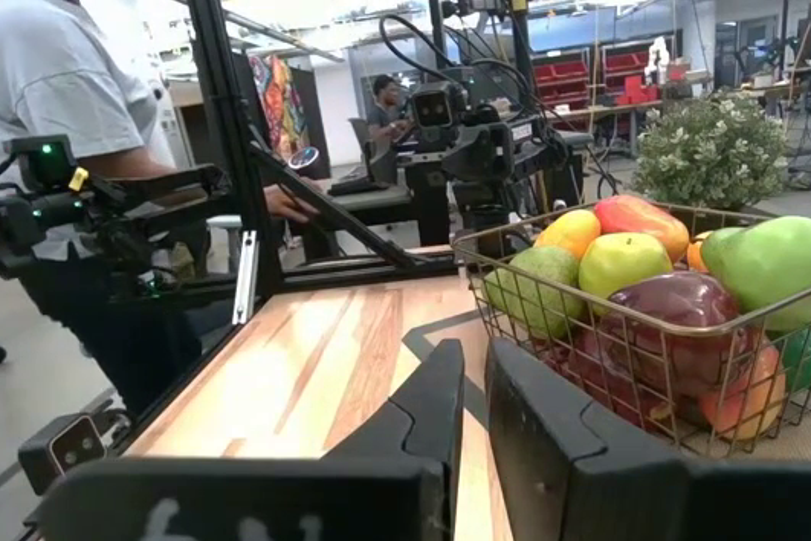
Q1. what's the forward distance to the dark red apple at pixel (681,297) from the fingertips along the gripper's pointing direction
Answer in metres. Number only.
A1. 0.175

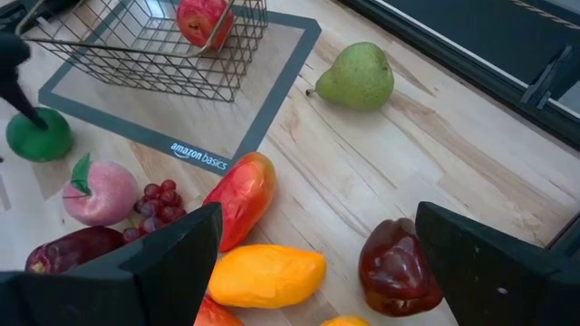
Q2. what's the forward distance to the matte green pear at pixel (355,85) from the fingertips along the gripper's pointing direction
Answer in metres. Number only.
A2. 0.255

